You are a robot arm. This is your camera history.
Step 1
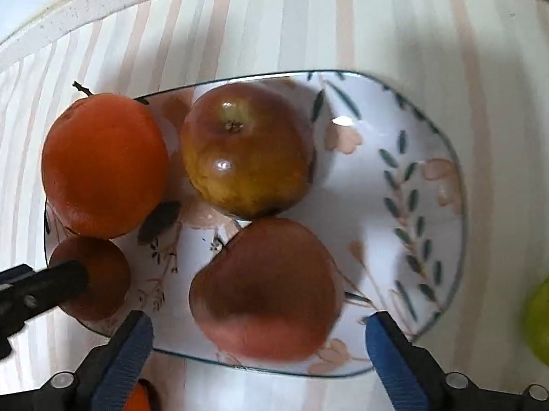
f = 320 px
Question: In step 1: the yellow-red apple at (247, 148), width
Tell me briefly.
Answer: 0.058 metres or so.

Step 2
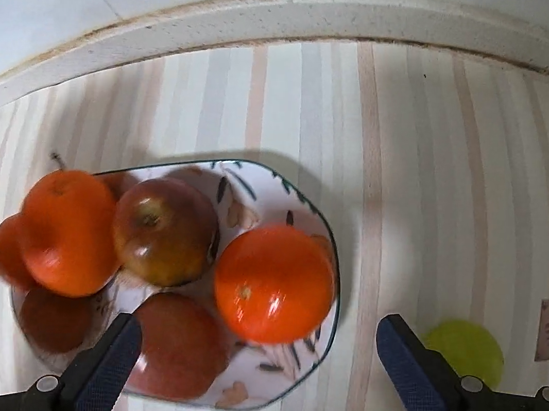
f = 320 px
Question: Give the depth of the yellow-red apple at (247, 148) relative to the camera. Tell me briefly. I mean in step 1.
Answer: Looks like 0.124 metres.

